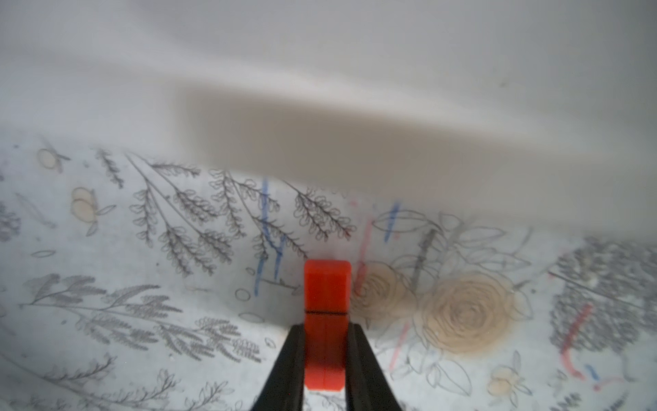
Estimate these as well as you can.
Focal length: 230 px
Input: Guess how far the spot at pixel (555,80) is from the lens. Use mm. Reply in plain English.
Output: Roughly 71 millimeters from the viewpoint.
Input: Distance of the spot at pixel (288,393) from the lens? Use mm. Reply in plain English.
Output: Somewhere near 61 millimeters.
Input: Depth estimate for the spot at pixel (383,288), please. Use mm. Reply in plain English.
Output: The depth is 96 millimeters.
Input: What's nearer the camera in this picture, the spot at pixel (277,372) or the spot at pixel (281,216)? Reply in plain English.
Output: The nearer one is the spot at pixel (277,372).
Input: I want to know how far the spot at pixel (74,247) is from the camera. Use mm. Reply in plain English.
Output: Maybe 95 millimeters.
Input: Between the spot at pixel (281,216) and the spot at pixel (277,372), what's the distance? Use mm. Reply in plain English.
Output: Estimated: 47 millimeters.
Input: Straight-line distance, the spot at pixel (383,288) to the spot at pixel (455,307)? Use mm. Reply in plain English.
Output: My estimate is 32 millimeters.
